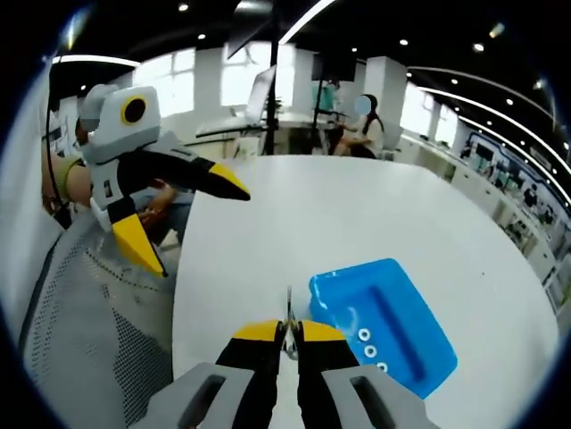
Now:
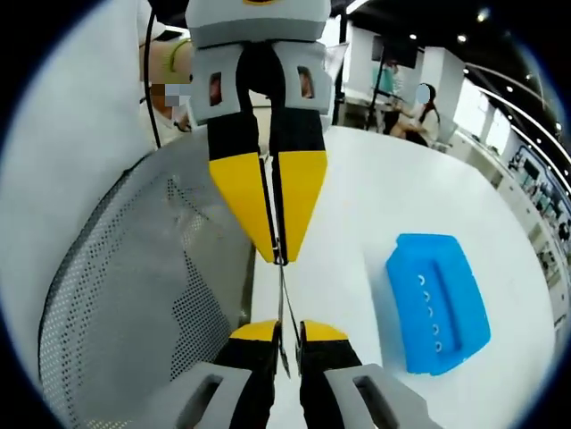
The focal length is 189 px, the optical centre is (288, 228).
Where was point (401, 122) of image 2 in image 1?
[346, 138]
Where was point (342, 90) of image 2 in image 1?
[276, 117]
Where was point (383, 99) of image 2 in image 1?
[324, 118]
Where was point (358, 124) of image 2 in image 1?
[303, 147]
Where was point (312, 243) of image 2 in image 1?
[228, 296]
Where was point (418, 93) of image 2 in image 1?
[357, 106]
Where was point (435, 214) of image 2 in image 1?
[376, 232]
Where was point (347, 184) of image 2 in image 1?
[270, 221]
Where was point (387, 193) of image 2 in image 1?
[316, 222]
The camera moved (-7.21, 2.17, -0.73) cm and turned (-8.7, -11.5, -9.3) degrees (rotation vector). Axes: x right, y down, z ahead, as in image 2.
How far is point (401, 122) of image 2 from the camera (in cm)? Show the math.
Same point in image 1: (346, 138)
Lens distortion: too large to triangulate
Estimated depth ~ 152.9 cm
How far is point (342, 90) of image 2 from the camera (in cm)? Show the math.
Same point in image 1: (276, 117)
Lens distortion: too large to triangulate
Estimated depth ~ 66.5 cm
